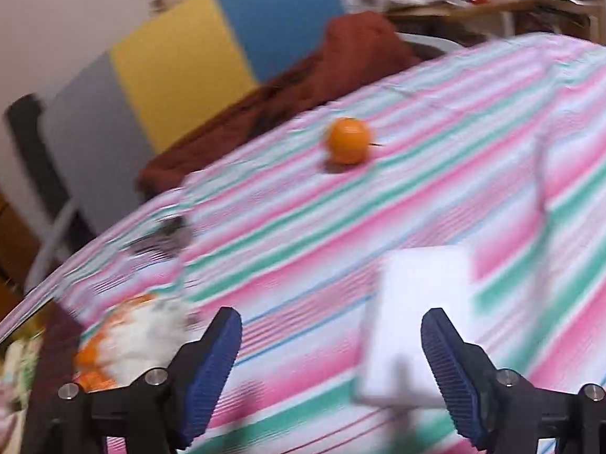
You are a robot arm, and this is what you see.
Find the true width of the small orange. No need to be exact. Use a full sentence.
=> In reality, the small orange is 0.05 m wide.
Estimate depth: the small orange. No need to be exact. Use a full sentence.
=> The camera sees the small orange at a depth of 0.32 m.
